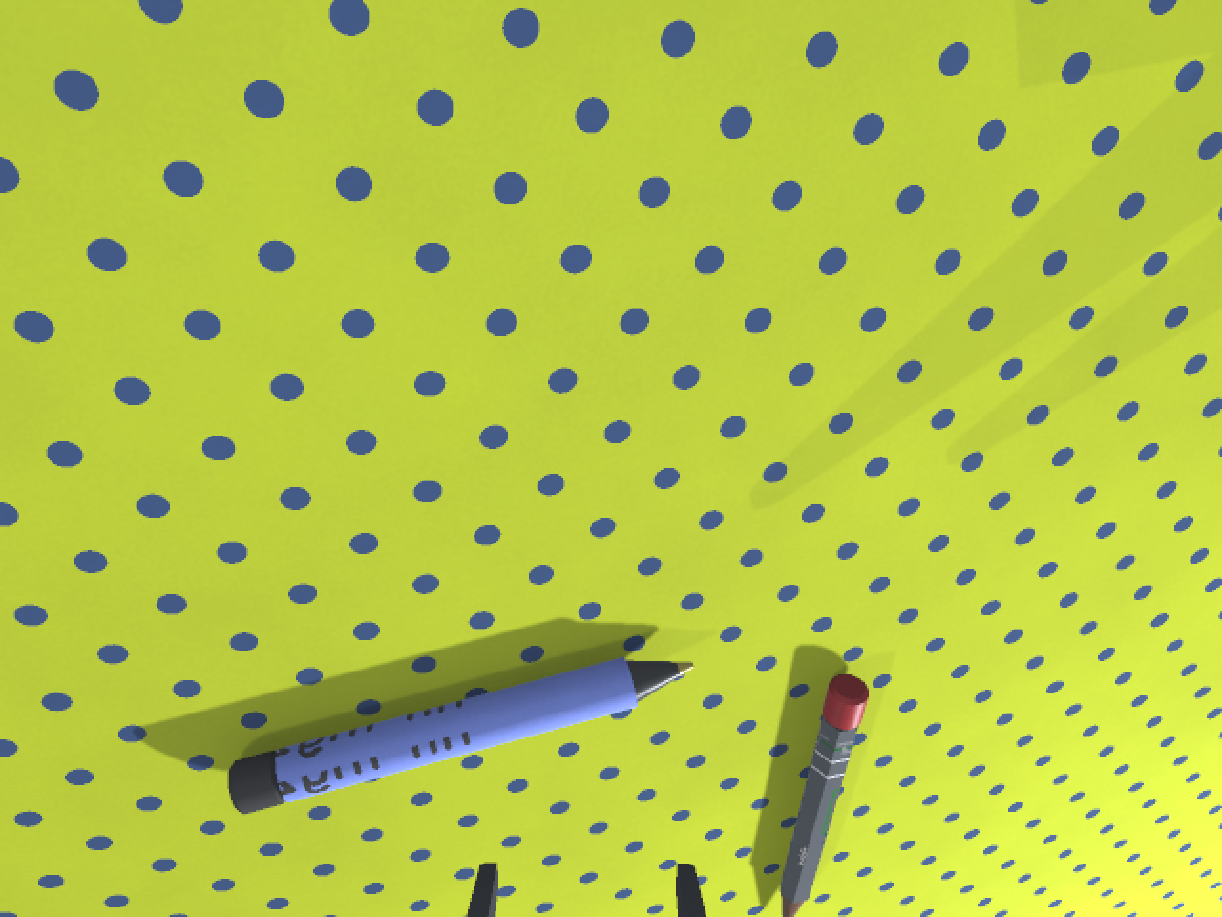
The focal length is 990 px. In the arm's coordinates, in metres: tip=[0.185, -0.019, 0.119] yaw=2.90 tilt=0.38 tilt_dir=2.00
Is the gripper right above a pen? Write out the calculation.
Pen: at (443, 732)
Where the gripper would land: (528, 634)
Gap right in the image ~ -0.019 m
Gap up in the image ~ -0.015 m
Image right, in the arm's axes = (cos(yaw), sin(yaw)) = (cos(2.90), sin(2.90)) = (-0.971, 0.239)
Image up, in the arm's axes = (-sin(yaw), cos(yaw)) = (-0.239, -0.971)
Move = gap right * image right + gap up * image up = -0.019 * (-0.971, 0.239) + (-0.015) * (-0.239, -0.971) = (0.022, 0.010) m
New position = tip + move = (0.185, -0.019) + (0.022, 0.010) = (0.207, -0.009) m
Distance to move = sqrt(0.022**2 + 0.010**2) = 0.024 m
Lined up (within 0.02 m)? 0.024 >= 0.02, so no
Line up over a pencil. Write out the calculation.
Pencil: at (821, 788)
Where the gripper would land: (528, 634)
Gap right in the image ~ 0.068 m
Gap up in the image ~ -0.062 m
Image right, in the arm's axes = (cos(yaw), sin(yaw)) = (cos(2.90), sin(2.90)) = (-0.971, 0.239)
Image up, in the arm's axes = (-sin(yaw), cos(yaw)) = (-0.239, -0.971)
Move = gap right * image right + gap up * image up = 0.068 * (-0.971, 0.239) + (-0.062) * (-0.239, -0.971) = (-0.051, 0.076) m
New position = tip + move = (0.185, -0.019) + (-0.051, 0.076) = (0.134, 0.057) m
Distance to move = sqrt((-0.051)**2 + 0.076**2) = 0.092 m
Lined up before moving (within 0.02 m)? 0.092 >= 0.02, so no
